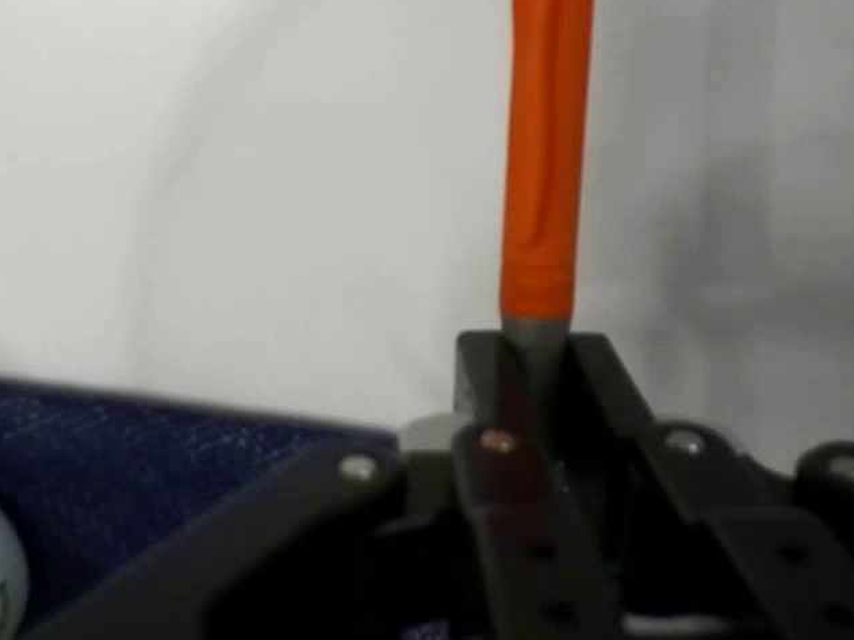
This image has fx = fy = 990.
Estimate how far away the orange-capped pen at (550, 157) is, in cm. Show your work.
Real size ≈ 1.1 cm
Endpoints: (507, 155), (582, 159)
Apparent size = √((582 − 507)² + (159 − 155)²) = 75 px
Distance = focal length × real size ÷ apparent size = 990 × 1.1 ÷ 75 = 14.5 cm
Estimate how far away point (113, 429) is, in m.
0.254
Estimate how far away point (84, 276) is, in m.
0.252
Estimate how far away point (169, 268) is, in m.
0.247
